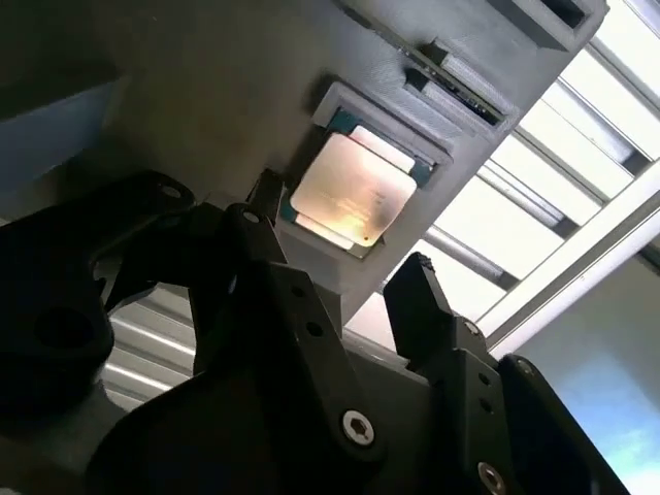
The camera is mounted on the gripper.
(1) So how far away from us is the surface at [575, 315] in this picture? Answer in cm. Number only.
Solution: 38.3
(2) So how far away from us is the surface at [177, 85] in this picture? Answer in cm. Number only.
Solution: 15.7
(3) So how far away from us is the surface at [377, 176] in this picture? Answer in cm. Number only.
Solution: 16.4
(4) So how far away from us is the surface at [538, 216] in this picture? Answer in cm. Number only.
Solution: 19.9
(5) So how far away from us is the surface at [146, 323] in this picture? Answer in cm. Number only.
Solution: 23.0
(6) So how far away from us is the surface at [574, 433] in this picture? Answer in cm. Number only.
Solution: 9.0
